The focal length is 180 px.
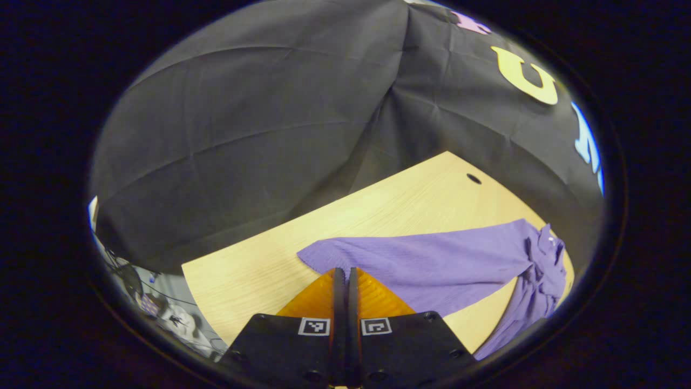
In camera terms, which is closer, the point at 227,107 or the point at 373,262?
the point at 373,262

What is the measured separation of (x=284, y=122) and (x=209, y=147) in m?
0.297

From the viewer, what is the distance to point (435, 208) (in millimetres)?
277

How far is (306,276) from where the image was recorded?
0.153m

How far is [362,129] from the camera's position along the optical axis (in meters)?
0.836

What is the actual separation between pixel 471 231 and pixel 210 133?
0.739m

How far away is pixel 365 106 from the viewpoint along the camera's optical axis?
0.748 m

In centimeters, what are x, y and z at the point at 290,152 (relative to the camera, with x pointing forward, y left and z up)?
(66.1, 22.6, 21.6)

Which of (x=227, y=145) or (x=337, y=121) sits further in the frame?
(x=337, y=121)

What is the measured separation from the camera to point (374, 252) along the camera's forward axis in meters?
0.180

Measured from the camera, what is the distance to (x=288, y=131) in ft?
1.953

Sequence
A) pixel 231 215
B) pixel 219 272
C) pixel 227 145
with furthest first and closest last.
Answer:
pixel 231 215 → pixel 227 145 → pixel 219 272

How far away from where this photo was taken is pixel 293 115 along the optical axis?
1.860ft

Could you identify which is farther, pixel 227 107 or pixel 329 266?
pixel 227 107

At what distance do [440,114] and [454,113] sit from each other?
7.3cm

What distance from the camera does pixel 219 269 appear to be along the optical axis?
13.4 cm

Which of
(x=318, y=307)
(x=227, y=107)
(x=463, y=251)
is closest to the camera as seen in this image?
(x=318, y=307)

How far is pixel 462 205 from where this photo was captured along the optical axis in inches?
11.83

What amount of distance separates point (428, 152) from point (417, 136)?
0.106 m

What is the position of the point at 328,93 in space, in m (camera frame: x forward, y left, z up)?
(0.589, 0.069, 0.490)

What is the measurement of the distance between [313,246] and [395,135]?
0.879 metres

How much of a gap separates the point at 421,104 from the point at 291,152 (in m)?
0.665

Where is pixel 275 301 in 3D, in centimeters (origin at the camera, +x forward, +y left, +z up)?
(12.4, 6.5, -10.9)
